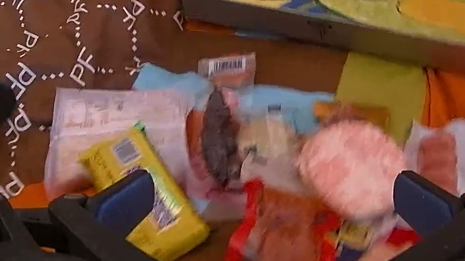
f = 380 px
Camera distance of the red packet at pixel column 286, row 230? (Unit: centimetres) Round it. 21 centimeters
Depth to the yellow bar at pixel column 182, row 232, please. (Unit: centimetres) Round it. 22 centimeters
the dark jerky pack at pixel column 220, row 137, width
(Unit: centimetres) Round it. 3 centimeters
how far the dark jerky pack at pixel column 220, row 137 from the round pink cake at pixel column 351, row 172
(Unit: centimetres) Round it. 11 centimeters
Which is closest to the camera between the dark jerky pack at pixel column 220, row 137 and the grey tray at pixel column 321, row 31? the dark jerky pack
